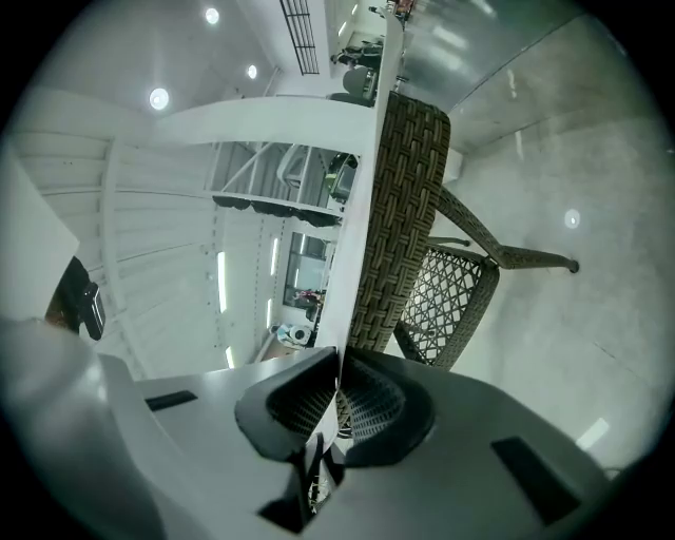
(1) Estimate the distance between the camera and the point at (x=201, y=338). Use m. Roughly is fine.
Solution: Roughly 2.6m.
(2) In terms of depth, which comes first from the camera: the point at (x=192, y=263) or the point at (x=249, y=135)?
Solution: The point at (x=249, y=135) is closer to the camera.
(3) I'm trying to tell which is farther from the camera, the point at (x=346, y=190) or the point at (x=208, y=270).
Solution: The more distant is the point at (x=208, y=270).
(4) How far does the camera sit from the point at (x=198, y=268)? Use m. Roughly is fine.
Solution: It's roughly 2.4m from the lens.
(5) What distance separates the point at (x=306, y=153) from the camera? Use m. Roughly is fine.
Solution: Somewhere near 1.1m.
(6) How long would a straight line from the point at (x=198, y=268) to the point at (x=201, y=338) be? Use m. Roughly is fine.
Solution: Roughly 1.5m in a straight line.
